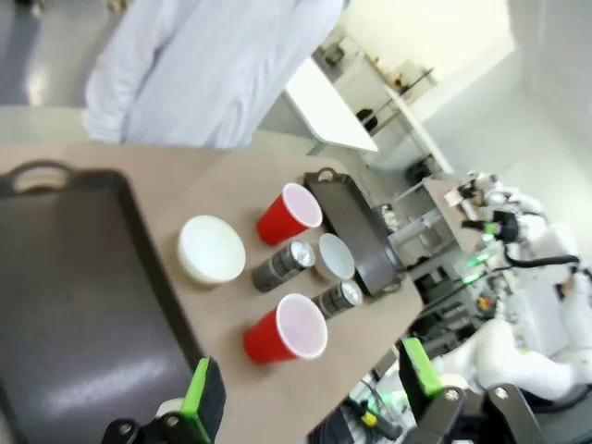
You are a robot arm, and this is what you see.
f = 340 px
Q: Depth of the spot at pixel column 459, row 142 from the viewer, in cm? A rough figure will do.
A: 490
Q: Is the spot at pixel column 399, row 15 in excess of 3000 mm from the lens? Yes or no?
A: yes
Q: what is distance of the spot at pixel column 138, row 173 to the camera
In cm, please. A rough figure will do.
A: 52
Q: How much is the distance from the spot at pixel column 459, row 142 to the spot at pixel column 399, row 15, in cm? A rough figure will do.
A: 226
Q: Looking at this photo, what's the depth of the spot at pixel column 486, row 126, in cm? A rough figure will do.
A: 459
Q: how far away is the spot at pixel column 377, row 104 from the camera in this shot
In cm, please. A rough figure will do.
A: 414
